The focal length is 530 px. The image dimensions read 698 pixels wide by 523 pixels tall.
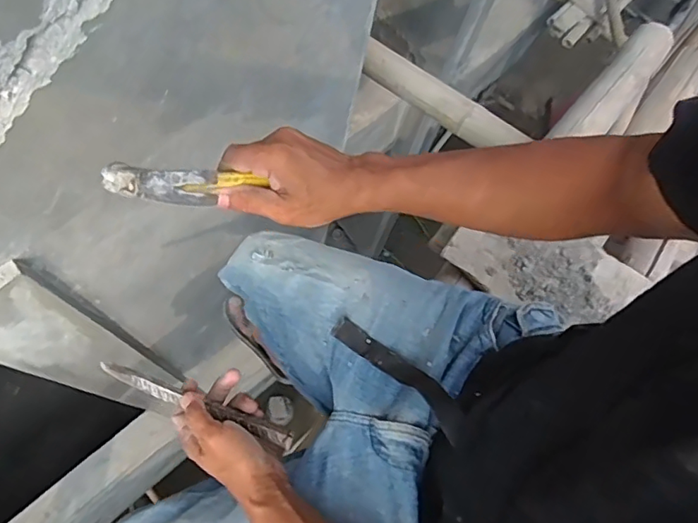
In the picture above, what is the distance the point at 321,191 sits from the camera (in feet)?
1.40

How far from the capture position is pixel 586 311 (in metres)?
0.75

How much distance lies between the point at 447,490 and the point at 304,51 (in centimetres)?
50.5

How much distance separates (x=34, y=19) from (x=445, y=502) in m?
0.50

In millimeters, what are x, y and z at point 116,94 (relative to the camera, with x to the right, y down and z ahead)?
(-216, -156, 481)

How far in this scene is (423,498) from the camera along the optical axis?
0.49 metres

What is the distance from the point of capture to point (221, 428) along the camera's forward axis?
482 mm

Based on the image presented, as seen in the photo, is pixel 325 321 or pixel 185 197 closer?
pixel 185 197

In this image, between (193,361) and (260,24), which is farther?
(193,361)

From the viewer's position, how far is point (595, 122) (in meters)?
0.90

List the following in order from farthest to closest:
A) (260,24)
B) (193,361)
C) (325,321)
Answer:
(193,361), (325,321), (260,24)

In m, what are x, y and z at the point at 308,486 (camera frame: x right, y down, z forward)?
(-0.040, 0.224, 0.526)

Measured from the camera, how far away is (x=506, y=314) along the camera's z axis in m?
0.60

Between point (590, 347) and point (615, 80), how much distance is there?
2.474 feet

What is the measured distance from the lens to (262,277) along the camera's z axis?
0.68 metres

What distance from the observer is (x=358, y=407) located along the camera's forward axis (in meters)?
0.55

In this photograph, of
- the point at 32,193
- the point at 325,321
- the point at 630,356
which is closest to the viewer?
the point at 630,356

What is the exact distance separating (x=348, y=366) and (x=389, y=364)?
4.7cm

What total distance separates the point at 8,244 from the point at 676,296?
579 mm

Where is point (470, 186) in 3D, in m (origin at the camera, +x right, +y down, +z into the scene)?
(0.098, -0.061, 0.439)

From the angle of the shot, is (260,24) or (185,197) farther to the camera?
(260,24)

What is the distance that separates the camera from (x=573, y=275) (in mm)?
769

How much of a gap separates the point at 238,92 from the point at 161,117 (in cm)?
11.1
